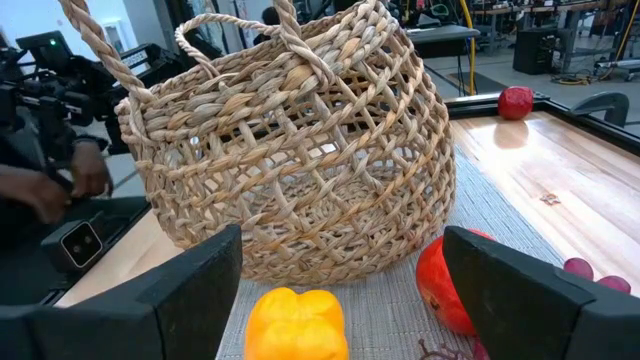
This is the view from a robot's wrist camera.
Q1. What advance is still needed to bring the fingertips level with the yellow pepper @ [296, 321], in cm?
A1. 5.3 cm

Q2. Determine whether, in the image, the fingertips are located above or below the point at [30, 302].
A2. above

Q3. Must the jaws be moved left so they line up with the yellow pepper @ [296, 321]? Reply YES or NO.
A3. YES

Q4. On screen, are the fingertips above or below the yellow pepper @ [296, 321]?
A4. above

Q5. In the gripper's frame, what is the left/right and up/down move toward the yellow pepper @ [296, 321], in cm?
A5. left by 2.3 cm, then down by 8.7 cm

